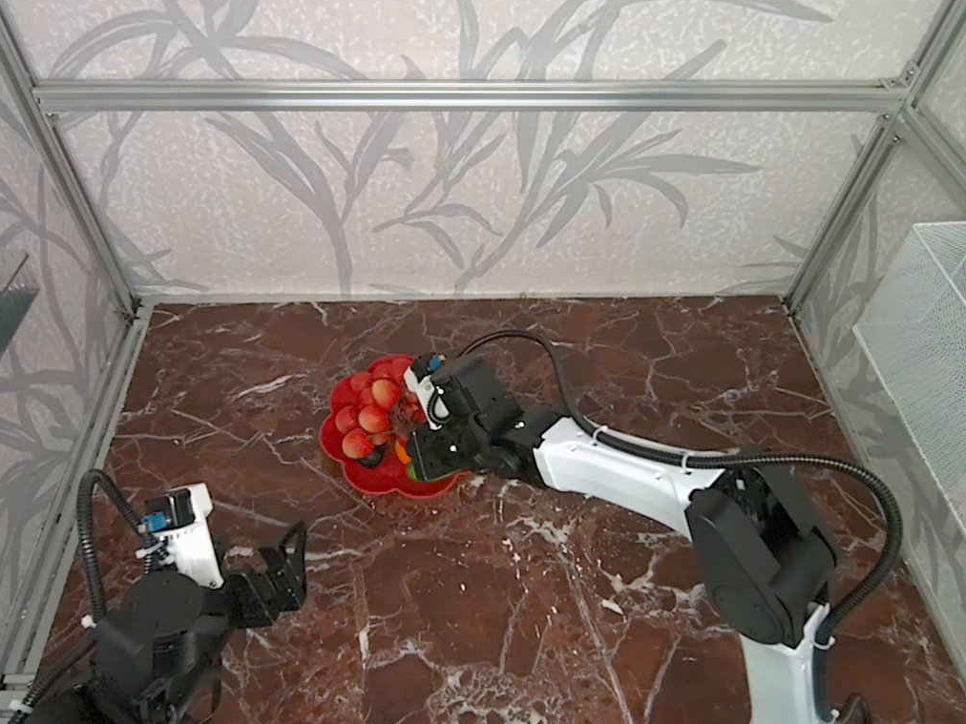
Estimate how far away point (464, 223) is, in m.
1.162
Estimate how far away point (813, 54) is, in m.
0.946
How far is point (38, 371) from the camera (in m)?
1.017
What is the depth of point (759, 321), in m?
1.217
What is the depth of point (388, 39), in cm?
92.6
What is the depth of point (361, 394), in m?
0.979
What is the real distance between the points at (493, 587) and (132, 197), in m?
0.805
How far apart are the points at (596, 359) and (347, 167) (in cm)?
50.4
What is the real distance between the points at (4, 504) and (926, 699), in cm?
117.5
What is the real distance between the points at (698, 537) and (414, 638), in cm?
46.1
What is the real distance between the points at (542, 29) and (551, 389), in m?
0.522
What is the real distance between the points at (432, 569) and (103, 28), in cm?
82.5
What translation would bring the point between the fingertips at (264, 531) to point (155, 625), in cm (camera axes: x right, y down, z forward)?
-2.5, 1.2, -22.2
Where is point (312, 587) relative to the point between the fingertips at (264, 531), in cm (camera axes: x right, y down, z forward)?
1.6, 12.0, 19.6
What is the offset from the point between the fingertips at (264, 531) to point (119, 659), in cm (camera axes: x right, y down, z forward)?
-4.9, 3.6, -22.3
